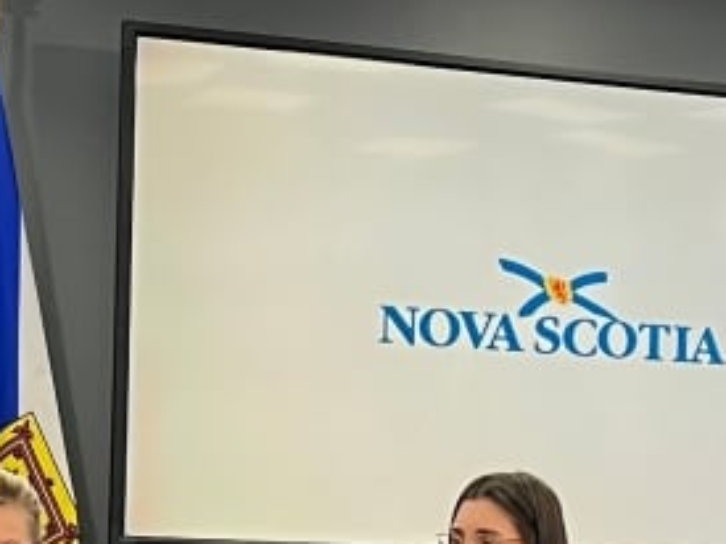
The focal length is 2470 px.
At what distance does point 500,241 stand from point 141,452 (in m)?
0.95

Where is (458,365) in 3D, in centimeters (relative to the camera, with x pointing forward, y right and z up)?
(555, 21, -21)

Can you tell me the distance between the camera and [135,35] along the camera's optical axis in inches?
214

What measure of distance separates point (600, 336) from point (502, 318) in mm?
237

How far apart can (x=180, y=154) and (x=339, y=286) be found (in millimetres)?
453

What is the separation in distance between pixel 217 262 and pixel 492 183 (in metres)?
0.66

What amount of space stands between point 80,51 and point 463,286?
0.99 metres

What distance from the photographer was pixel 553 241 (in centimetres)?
565

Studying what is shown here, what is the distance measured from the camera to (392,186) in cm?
556

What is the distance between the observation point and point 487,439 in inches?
218

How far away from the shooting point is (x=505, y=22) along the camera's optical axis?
19.0 feet

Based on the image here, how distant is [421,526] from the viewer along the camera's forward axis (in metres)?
5.48

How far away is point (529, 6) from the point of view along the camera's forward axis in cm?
583

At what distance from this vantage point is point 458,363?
18.2 ft

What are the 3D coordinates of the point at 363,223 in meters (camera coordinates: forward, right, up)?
(5.54, 0.00, 0.11)

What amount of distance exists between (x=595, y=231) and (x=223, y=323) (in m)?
0.90

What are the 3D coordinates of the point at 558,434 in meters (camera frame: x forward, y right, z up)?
(5.59, 0.44, -0.37)

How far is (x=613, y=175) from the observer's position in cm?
569
